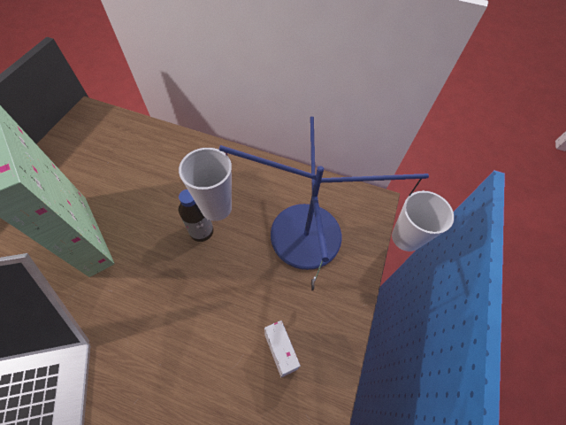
Straight-line distance, the cup at pixel (x=209, y=173) to the box at pixel (x=281, y=349)? Report lengths in centimeters. Use a full sentence. Measured in 3D, the distance from the cup at pixel (x=209, y=173) to the box at pixel (x=281, y=349) is 30.4 centimeters.
Straight-line distance, the bottle at pixel (x=194, y=218) to the point at (x=320, y=50)? Report lengths in centimeters. Use a full sentence. Measured in 3D, the distance from the bottle at pixel (x=194, y=218) to the point at (x=320, y=50) is 50.5 centimeters.
Straight-line distance, the point at (x=540, y=119) to the point at (x=417, y=242)? Report lengths in centimeters. Use a full sentence. Measured in 3D, the distance from the point at (x=540, y=119) to the point at (x=417, y=242) is 191.9 centimeters.
Straight-line distance, the point at (x=440, y=248) to the point at (x=30, y=223)? Report lengths in centimeters. Use a full sentence. Measured in 3D, the distance from the point at (x=440, y=248) to the point at (x=30, y=223) is 81.6 centimeters.
